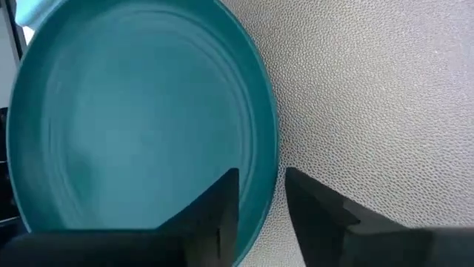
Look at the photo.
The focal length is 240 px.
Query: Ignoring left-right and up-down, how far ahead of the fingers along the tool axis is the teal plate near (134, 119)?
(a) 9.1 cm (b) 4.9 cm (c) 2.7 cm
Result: b
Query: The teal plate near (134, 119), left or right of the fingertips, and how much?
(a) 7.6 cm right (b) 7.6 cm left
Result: b
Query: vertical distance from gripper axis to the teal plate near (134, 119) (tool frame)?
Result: 1.1 cm up
